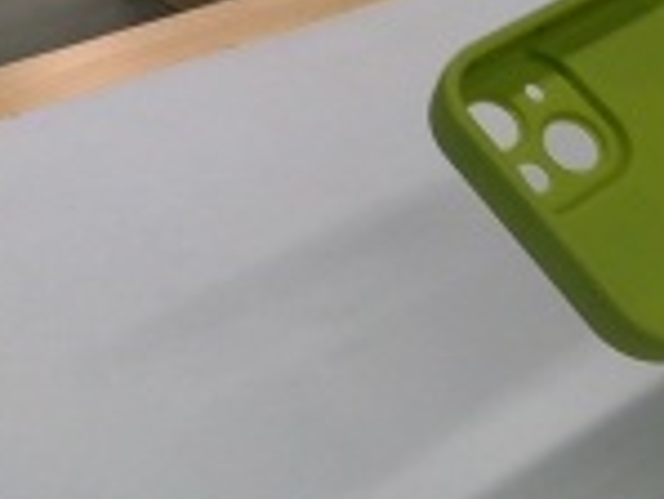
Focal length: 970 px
<question>Camera distance of the surface at (x=11, y=300), in centimeters?</question>
<answer>34.3 cm.</answer>
<question>Find the distance between the surface at (x=438, y=403) and the camera. (in centimeters)</question>
<answer>31.5 cm.</answer>
<question>For this image, is the surface at (x=33, y=345) less than 50 cm away from the camera?</question>
<answer>Yes.</answer>
